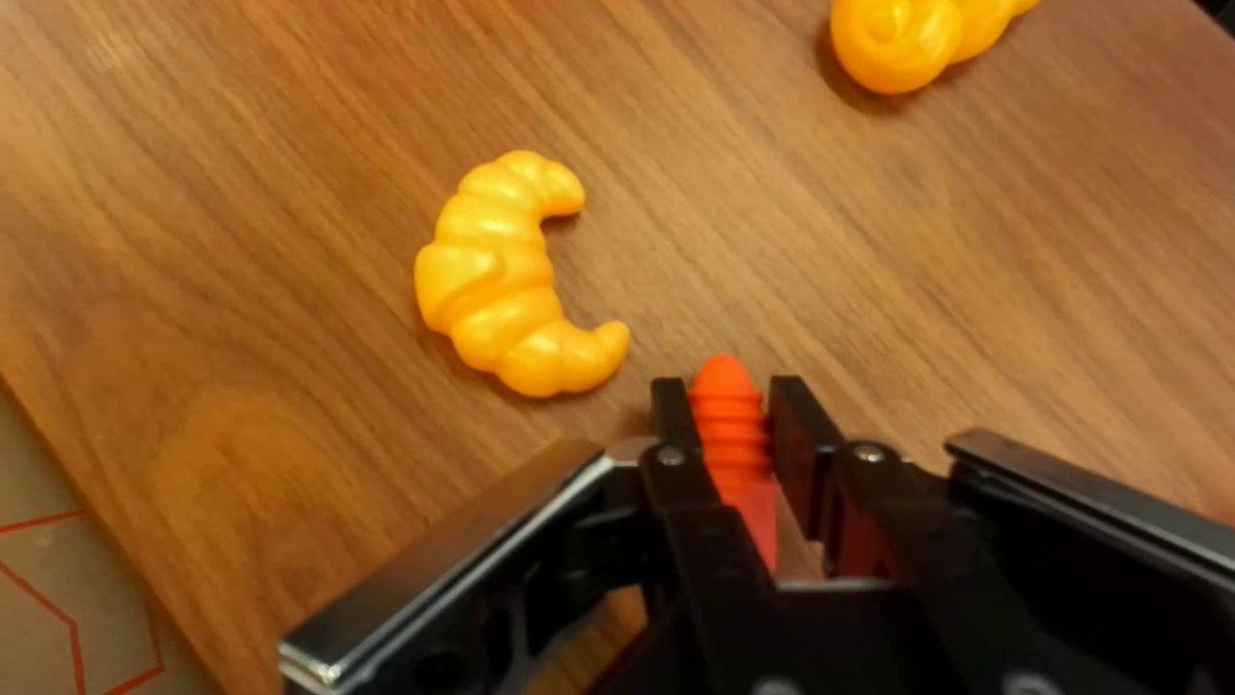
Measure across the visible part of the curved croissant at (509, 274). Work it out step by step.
True size ~ 6.1 cm
Edges: (475, 169), (549, 395)
Apparent size = sqrt((549 - 475)**2 + (395 - 169)**2) = 238 px
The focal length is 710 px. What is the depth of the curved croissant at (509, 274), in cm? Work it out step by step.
Depth = focal length * true size / apparent size = 710 * 6.1 / 238 = 18.2 cm
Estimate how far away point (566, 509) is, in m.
0.11
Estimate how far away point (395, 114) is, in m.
0.20
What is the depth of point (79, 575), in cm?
17.1
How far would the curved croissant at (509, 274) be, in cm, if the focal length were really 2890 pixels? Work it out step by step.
Depth = focal length * true size / apparent size = 2890 * 6.1 / 238 = 74.1 cm
